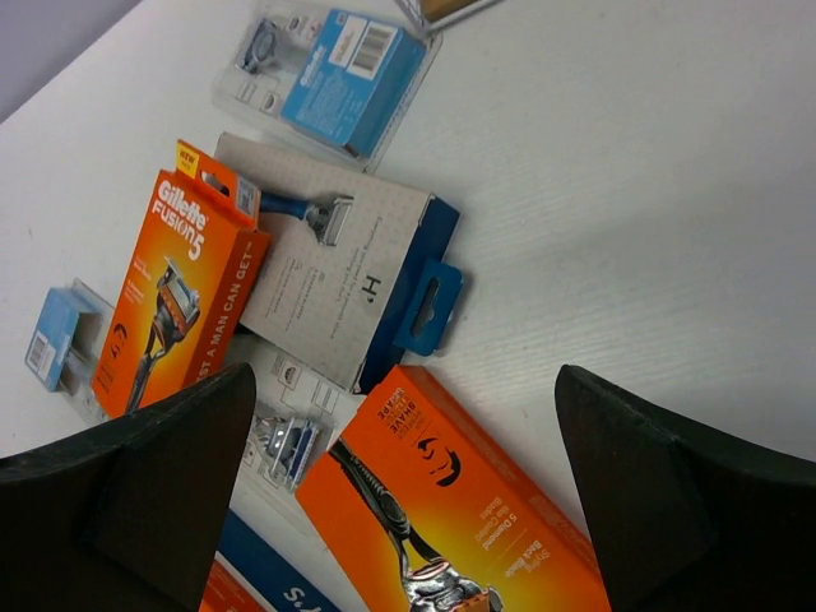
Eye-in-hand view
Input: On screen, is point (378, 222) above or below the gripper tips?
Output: above
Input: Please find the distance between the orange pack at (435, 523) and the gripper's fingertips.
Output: 123 mm
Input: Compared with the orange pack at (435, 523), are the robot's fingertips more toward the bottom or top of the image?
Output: top
